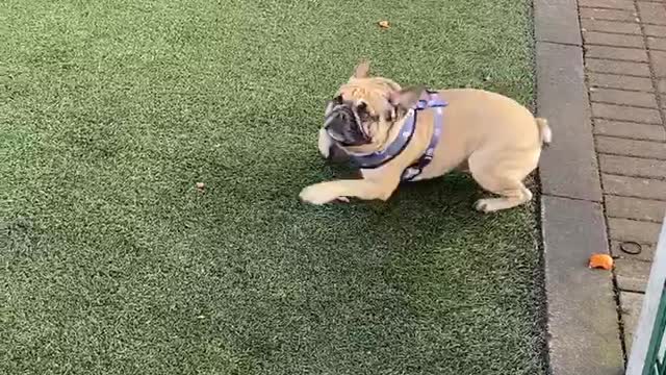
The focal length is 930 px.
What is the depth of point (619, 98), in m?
3.723
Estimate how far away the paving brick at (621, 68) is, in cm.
392.8
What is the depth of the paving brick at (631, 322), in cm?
267.8
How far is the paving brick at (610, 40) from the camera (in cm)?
413.3
